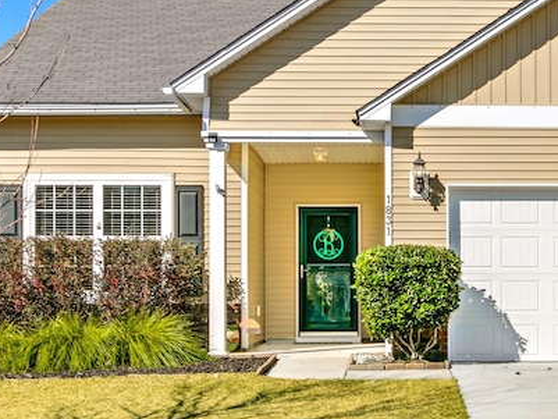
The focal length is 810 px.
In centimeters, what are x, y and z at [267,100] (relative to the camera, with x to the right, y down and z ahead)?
(-11, -142, 1108)

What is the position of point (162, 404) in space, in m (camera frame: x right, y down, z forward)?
(-1.03, 1.76, 7.46)

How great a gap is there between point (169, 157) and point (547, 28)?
18.1 feet

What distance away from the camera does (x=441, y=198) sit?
9676 millimetres

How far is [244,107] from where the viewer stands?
1108cm

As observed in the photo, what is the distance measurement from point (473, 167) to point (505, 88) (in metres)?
1.03

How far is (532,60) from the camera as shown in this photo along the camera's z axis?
9.60m

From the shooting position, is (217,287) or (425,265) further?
(217,287)

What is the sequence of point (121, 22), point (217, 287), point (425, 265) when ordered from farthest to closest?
point (121, 22)
point (217, 287)
point (425, 265)

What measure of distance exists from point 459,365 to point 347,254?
12.1 ft

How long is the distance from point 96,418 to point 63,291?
4.05 m

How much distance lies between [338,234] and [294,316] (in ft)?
4.74

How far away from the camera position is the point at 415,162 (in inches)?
381

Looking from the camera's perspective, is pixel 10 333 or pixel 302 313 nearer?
pixel 10 333

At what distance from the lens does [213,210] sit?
11130mm

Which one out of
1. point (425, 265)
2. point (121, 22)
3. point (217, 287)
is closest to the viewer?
point (425, 265)

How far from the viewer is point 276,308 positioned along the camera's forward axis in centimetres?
1265

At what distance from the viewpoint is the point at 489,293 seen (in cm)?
950

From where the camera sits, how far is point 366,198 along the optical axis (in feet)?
41.0

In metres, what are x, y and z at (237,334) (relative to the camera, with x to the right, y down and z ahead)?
(-0.55, 1.74, 11.35)

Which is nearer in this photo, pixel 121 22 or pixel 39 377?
pixel 39 377

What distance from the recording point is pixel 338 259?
41.4ft

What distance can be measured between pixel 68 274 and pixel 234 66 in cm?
341
